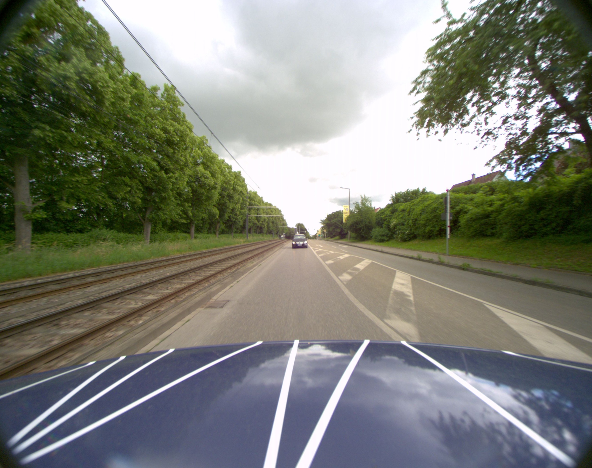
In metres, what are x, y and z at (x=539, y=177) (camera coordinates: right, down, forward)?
(11.77, -2.86, 10.11)

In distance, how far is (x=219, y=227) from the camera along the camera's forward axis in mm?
34717

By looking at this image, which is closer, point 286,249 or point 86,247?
point 86,247

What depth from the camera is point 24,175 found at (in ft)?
33.6

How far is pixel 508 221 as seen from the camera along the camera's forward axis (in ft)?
40.4

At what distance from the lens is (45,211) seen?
12.4 m

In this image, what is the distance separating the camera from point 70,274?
8.72 m

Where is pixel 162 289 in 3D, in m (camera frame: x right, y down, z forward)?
(-4.65, 1.82, 7.18)

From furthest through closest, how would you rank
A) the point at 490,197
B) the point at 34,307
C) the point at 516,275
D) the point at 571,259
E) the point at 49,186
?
the point at 490,197, the point at 49,186, the point at 571,259, the point at 516,275, the point at 34,307

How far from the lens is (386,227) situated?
27579mm

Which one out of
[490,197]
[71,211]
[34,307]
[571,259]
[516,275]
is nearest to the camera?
[34,307]

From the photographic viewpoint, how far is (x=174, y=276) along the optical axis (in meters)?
9.12

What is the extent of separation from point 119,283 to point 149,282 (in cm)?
108

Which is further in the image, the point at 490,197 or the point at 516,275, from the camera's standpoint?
the point at 490,197

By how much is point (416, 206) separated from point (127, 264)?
24079 mm

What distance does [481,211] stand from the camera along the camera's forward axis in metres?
14.5

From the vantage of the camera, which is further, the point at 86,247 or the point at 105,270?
the point at 86,247

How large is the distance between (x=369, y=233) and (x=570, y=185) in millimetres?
24444

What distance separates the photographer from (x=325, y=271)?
9348mm

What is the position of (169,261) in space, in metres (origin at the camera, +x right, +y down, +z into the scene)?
(-8.34, 1.63, 13.63)

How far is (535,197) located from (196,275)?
700 inches

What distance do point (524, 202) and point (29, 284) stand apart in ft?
70.0

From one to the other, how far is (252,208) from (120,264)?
4067 centimetres
